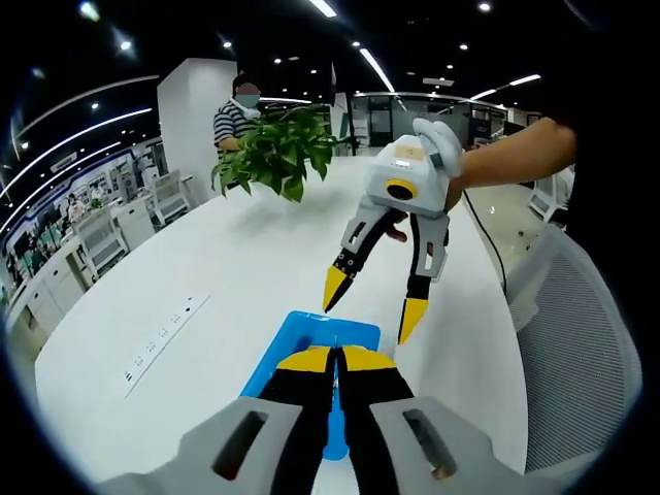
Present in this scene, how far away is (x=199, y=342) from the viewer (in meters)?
0.288

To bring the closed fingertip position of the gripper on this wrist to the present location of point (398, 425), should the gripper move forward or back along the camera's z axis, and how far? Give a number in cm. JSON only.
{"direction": "back", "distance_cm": 7.2}

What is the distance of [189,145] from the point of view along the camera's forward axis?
7.515 feet

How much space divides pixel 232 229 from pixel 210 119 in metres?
2.799

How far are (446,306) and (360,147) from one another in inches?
235.76

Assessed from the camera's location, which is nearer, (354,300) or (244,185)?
(354,300)

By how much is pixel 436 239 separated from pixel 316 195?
28.12 inches

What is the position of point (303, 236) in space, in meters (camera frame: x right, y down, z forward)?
(-0.081, -0.032, 0.570)

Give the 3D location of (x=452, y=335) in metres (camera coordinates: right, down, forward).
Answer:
(0.177, 0.130, 0.274)

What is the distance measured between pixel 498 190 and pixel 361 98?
13.685ft

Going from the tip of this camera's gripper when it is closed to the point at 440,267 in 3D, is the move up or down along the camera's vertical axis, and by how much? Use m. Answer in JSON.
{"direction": "up", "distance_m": 0.041}

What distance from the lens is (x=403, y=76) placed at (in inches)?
154.59

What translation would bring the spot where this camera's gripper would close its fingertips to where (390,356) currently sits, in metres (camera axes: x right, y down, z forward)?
(0.072, 0.087, 0.148)

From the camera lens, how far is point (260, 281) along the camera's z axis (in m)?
0.423

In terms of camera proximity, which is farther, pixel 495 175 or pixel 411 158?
pixel 495 175

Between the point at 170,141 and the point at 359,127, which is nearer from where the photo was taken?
the point at 170,141

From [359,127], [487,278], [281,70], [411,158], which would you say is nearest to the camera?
[411,158]

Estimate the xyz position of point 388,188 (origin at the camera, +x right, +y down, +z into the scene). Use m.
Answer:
(0.044, -0.050, 0.172)

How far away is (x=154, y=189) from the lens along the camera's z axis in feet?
5.950

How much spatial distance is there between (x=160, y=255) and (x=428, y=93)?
6315 mm

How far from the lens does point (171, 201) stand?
6.646 ft

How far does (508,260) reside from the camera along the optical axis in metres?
1.579

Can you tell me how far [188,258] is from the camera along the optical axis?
520 mm

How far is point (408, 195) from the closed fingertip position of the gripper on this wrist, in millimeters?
129

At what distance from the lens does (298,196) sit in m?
0.609

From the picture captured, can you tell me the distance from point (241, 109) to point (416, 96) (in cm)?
525.7

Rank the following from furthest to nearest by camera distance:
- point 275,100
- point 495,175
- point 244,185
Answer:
1. point 275,100
2. point 244,185
3. point 495,175
